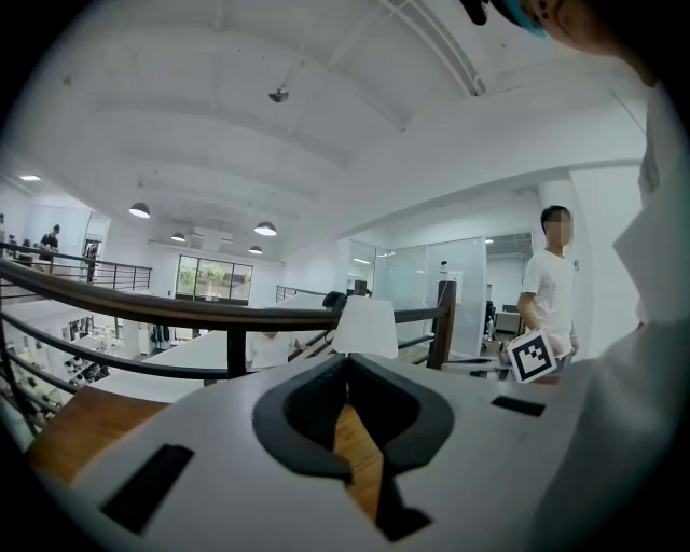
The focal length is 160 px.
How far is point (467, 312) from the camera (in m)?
2.715
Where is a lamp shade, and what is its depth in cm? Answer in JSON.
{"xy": [364, 328], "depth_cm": 46.7}
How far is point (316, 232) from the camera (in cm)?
392.5
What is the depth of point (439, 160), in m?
1.456
